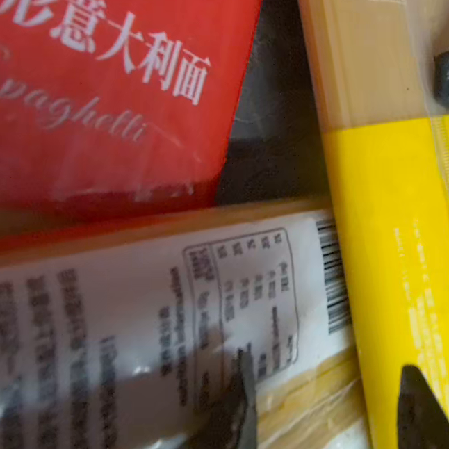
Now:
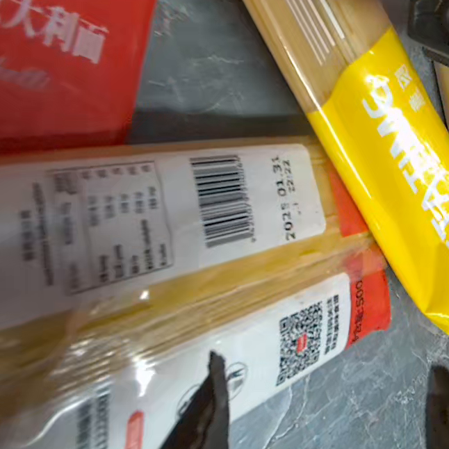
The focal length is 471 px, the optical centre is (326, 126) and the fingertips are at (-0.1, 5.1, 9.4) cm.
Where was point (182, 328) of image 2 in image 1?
[308, 437]
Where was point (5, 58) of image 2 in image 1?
[99, 99]
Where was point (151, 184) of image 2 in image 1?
[283, 259]
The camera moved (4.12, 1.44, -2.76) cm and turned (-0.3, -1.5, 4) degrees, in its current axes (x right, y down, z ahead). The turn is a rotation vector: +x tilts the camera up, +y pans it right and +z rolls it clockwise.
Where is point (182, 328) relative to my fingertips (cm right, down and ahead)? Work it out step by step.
In image 1: (308, 437)
Lens distortion: small
Corrected for the turn = (308, 437) rotated by (0.3, 1.5, -4) degrees = (342, 434)
Parallax in x = 342 - 182 = 160 px
Pixels from centre = 342 - 326 = 16 px
Depth = (focal length × move right - pixels from centre × move ahead) / parallax = (471 × 4.12 - 16 × (-2.76)) / 160 = (1940.52 - (-44.16)) / 160 = 1984.68 / 160 = 12.4 cm
Right of the camera ≈ -3.8 cm
Down from the camera ≈ 5.0 cm
Offset = (right, down, depth) - fingertips = (-3.8, 5.0, 12.4) - (-0.1, 5.1, 9.4) = (-3.7, -0.1, 3.0) cm
Would the fingertips close on that exact spot? no
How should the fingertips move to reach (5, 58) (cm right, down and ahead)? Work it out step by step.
In image 1: (99, 99)
Lens distortion: small
Corrected for the turn = (99, 99) rotated by (0.3, 1.5, -4) degrees = (113, 112)
Parallax in x = 113 - 5 = 108 px
Pixels from centre = 113 - 326 = -213 px
Depth = (focal length × move right - pixels from centre × move ahead) / parallax = (471 × 4.12 - (-213) × (-2.76)) / 108 = (1940.52 - 587.88) / 108 = 1352.64 / 108 = 12.5 cm
Right of the camera = (x - centre x) × depth / focal length = (5 - 326) × 12.5 / 471 = -8.5 cm
Down from the camera = (y - centre y) × depth / focal length = (58 - 126) × 12.5 / 471 = -1.8 cm
Offset = (right, down, depth) - fingertips = (-8.5, -1.8, 12.5) - (-0.1, 5.1, 9.4) = (-8.4, -6.9, 3.1) cm
Would the fingertips close on that exact spot? no
